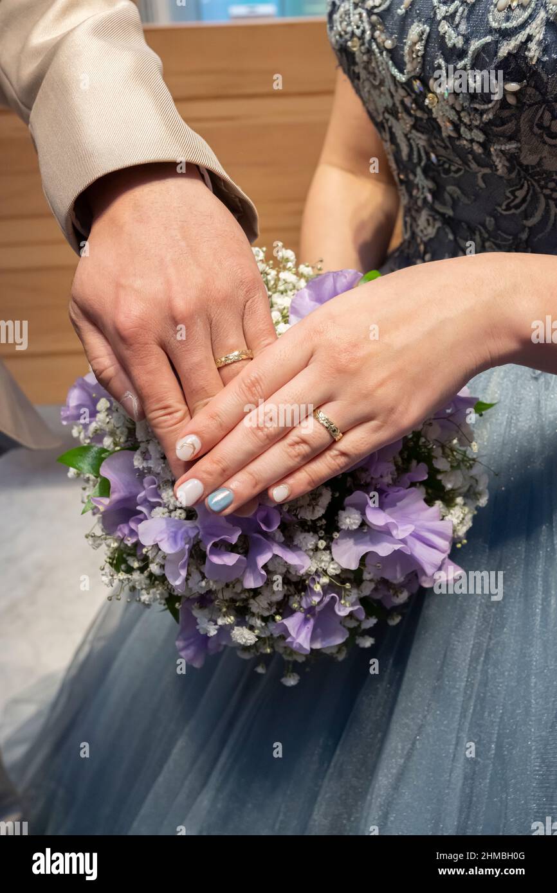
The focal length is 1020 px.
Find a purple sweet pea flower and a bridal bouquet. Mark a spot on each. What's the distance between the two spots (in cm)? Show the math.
Purple sweet pea flower: at (395, 536), depth ≈ 53.1 cm
Bridal bouquet: at (288, 543), depth ≈ 55.0 cm
Difference in the image plane ≈ 5.6 cm
Depth difference = 55.0 - 53.1 = 1.9 cm
Distance = √(difference in the image plane² + depth difference²) = √(5.6² + 1.9²) = 5.9 cm
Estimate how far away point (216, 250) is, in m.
0.548
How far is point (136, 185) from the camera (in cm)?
55.8
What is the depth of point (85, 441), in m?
0.599
